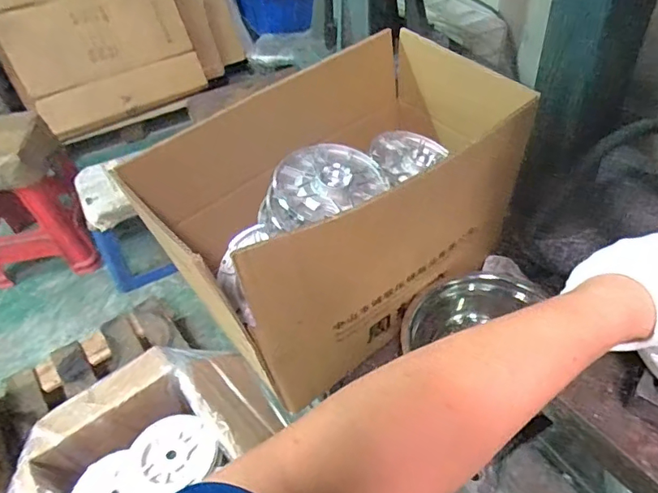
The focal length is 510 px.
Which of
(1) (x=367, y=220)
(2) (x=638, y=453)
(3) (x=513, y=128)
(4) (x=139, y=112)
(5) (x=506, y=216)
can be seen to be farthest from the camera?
(4) (x=139, y=112)

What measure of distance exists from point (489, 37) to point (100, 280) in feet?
4.772

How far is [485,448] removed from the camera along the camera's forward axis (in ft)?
0.929

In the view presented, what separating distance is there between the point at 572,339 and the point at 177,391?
2.524 ft

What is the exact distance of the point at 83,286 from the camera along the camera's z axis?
69.85 inches

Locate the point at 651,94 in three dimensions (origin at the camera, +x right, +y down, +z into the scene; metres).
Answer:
(0.700, -0.330, 1.066)

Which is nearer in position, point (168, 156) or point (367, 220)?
point (367, 220)

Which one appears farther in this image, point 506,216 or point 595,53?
point 506,216

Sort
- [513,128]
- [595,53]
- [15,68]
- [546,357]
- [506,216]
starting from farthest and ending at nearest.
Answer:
[15,68]
[506,216]
[595,53]
[513,128]
[546,357]

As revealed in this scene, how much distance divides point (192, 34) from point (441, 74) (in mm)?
1827

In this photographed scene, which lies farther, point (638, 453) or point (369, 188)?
point (369, 188)

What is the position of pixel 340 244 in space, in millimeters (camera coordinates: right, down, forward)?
(13, -2, 567)

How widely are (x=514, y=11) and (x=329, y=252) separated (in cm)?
122.6

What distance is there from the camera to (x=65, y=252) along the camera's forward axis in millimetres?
1934

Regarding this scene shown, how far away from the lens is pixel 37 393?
1454 millimetres

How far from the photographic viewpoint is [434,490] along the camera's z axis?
275mm

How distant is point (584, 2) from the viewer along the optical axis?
2.180ft

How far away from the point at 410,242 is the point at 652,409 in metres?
0.346

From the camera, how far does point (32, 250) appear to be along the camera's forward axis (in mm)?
1865

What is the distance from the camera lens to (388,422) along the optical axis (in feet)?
0.902

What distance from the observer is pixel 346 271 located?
606 millimetres

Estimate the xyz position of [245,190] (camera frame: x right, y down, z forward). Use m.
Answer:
(-0.130, -0.087, 0.814)

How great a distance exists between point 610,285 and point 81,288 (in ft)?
5.826
